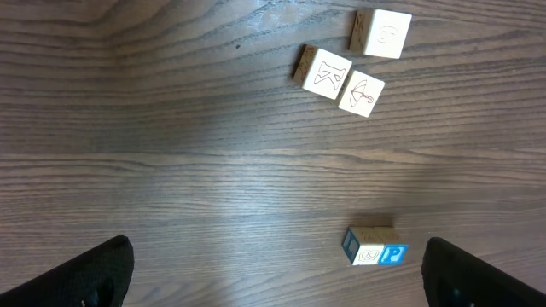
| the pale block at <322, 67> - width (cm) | 3.6 |
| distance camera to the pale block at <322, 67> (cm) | 19.8 |
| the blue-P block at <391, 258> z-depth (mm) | 309 |
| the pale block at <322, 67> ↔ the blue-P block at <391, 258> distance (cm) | 23.2 |
